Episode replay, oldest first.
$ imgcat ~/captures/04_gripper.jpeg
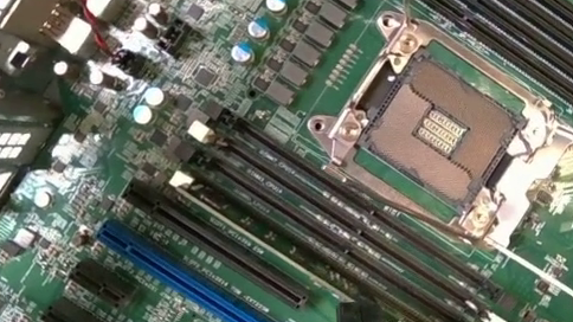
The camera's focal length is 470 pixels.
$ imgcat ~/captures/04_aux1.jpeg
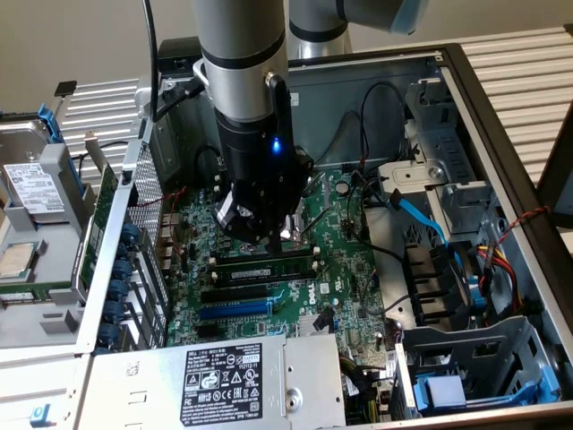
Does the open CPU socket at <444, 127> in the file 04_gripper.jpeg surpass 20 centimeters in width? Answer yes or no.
no
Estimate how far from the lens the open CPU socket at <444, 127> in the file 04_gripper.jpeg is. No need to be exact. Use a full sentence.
Relative to the camera, the open CPU socket at <444, 127> in the file 04_gripper.jpeg sits at a depth of 21 centimeters.
